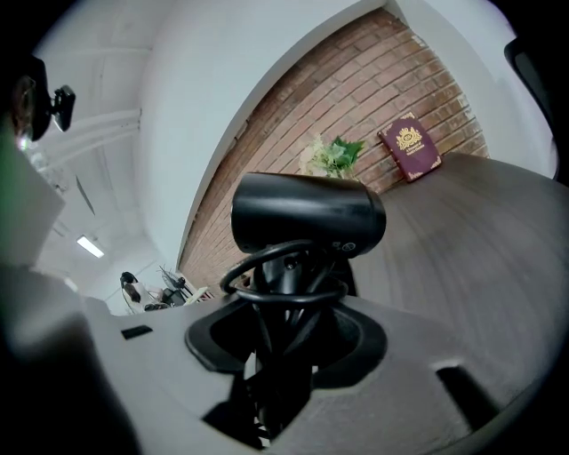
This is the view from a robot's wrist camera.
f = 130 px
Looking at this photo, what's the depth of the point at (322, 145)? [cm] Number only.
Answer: 34.3
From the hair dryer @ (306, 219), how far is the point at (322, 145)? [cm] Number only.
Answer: 34.6
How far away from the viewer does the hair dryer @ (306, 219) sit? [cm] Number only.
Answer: 9.3
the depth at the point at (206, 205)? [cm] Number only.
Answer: 110.8
